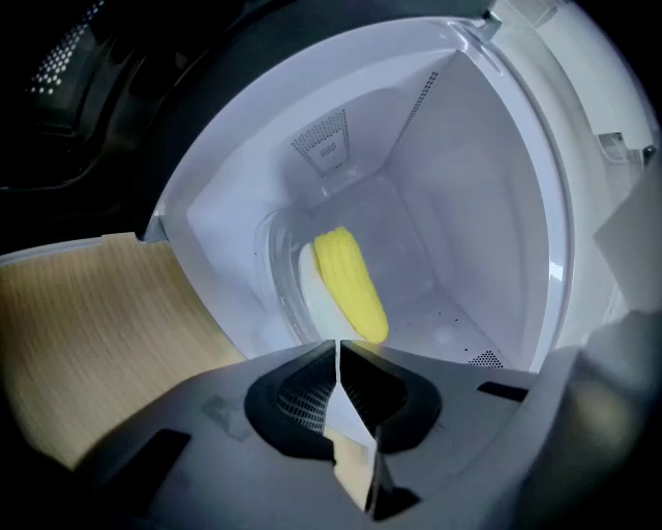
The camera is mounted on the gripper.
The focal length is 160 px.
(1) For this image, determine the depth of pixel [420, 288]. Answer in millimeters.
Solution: 307 mm.
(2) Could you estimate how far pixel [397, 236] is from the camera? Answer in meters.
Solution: 0.285 m.
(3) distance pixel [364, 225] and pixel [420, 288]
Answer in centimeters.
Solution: 18.1 cm.
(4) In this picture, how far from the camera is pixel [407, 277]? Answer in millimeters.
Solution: 304 mm.
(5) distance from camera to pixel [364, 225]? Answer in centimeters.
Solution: 28.0 cm.
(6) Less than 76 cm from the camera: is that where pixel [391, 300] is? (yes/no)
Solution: Yes.
